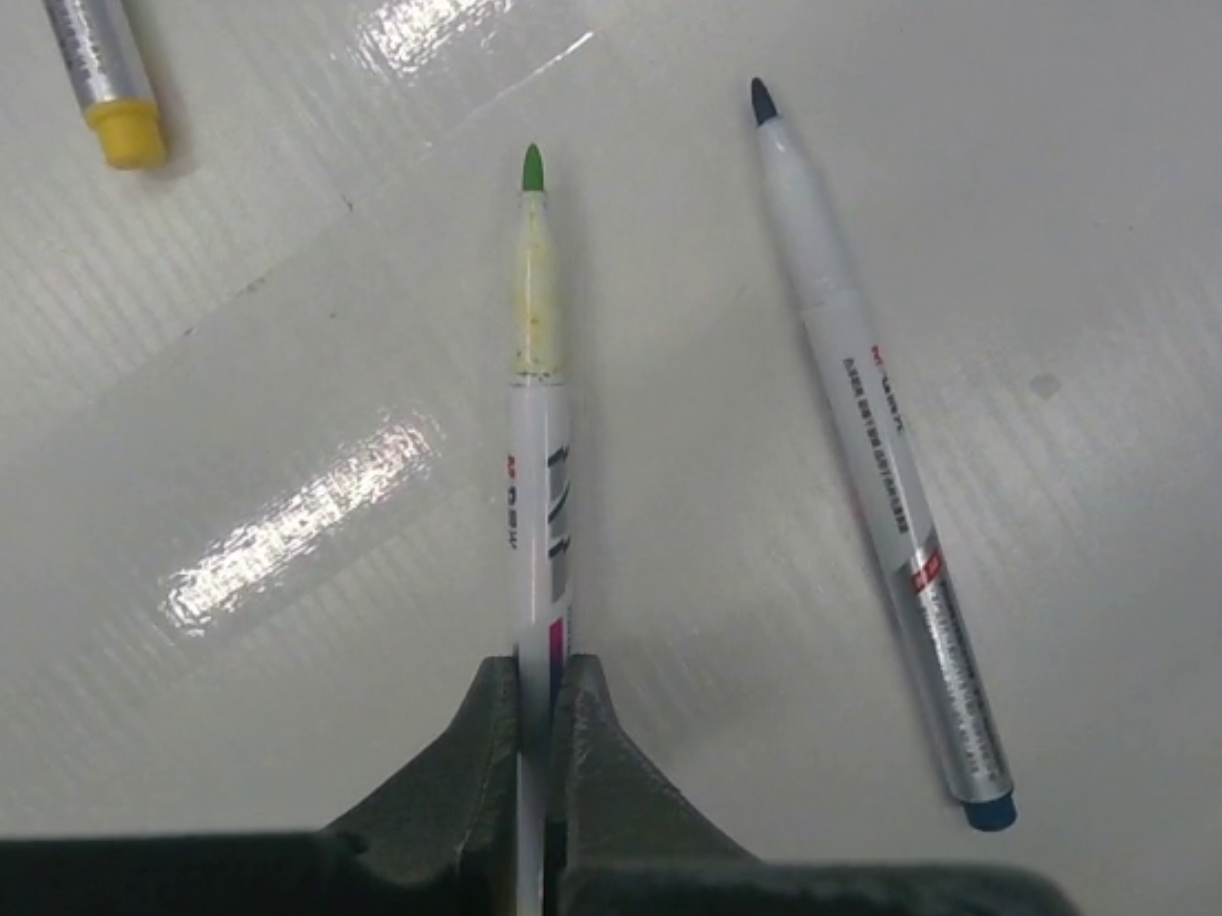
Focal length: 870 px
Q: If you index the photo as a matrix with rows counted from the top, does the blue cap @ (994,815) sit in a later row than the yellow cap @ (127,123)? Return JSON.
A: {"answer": "yes"}
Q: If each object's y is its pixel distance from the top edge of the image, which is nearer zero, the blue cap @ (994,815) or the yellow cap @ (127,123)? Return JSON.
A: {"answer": "the yellow cap"}
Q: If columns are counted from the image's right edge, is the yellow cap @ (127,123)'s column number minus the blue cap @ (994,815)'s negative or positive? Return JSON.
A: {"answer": "positive"}
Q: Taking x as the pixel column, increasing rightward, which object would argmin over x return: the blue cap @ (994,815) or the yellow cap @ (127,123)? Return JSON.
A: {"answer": "the yellow cap"}
